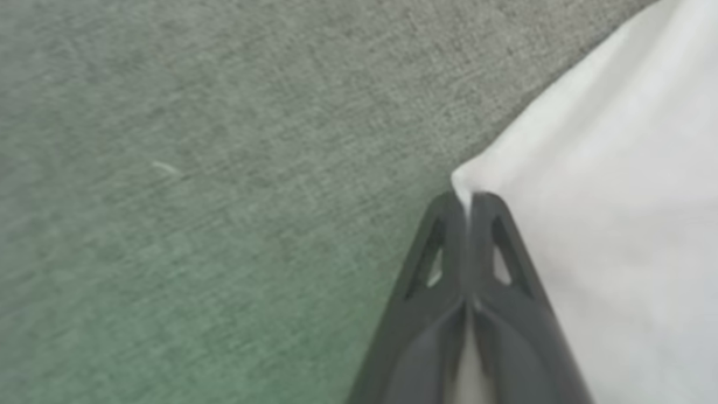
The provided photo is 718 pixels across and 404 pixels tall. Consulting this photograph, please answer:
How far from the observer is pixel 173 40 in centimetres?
9.9

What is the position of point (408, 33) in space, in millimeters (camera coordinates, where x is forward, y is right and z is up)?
(98, 8, 29)

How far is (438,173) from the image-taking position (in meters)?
0.102

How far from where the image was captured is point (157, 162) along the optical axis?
102 mm

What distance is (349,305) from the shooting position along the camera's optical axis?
0.106 m

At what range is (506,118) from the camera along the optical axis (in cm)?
10.0

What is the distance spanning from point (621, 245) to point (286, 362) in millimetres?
61

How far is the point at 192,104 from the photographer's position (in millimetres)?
101

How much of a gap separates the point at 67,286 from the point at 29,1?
0.046m

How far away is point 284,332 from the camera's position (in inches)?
4.21

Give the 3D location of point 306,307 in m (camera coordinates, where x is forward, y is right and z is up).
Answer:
(0.106, -0.008, -0.018)

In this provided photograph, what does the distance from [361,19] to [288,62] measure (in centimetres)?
1.4

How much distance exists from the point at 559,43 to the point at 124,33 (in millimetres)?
74

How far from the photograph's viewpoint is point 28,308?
0.349ft

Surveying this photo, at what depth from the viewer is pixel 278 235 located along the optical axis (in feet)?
0.341

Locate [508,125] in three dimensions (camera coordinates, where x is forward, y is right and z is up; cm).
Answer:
(10.0, 2.6, 1.3)

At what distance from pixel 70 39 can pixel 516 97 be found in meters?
0.074

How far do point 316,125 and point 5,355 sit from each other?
0.203ft
